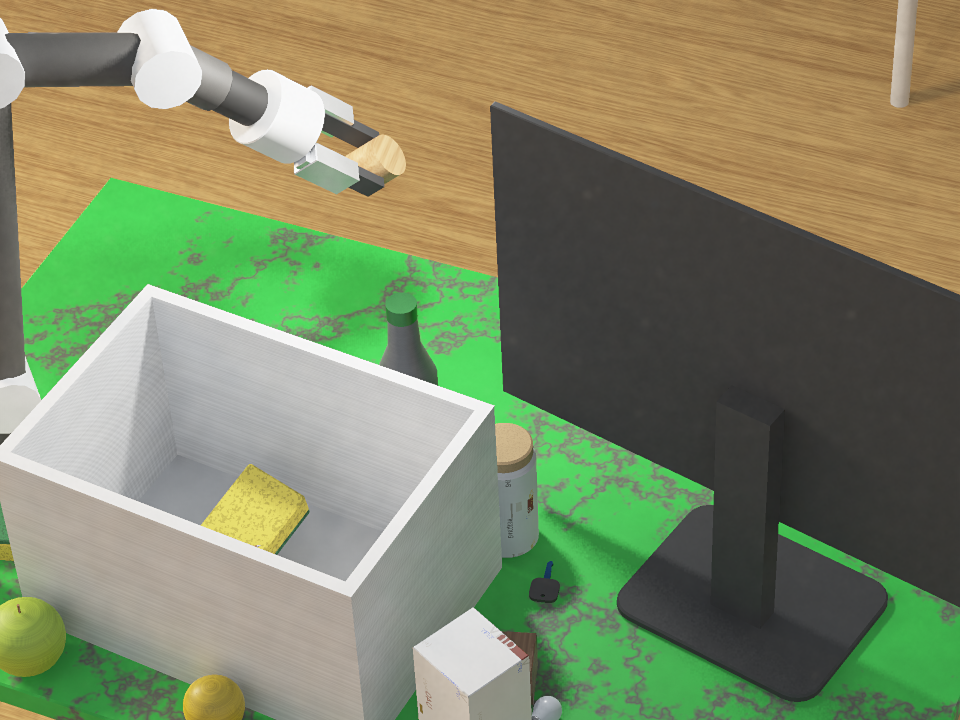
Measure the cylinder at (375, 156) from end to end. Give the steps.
True span ~ 4.3 cm
Endpoints: (367, 142), (390, 180)
Apparent span = sqrt((390 - 367)**2 + (180 - 142)**2) = 44 px
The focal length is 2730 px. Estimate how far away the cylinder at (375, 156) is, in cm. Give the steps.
Distance from the camera = focal length * true span / apparent span = 2730 * 4.3 / 44 = 266.8 cm
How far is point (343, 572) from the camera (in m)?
2.650
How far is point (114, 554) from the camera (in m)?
2.479
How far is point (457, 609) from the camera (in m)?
2.577
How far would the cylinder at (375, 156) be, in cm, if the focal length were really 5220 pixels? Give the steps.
Distance from the camera = focal length * true span / apparent span = 5220 * 4.3 / 44 = 510.1 cm
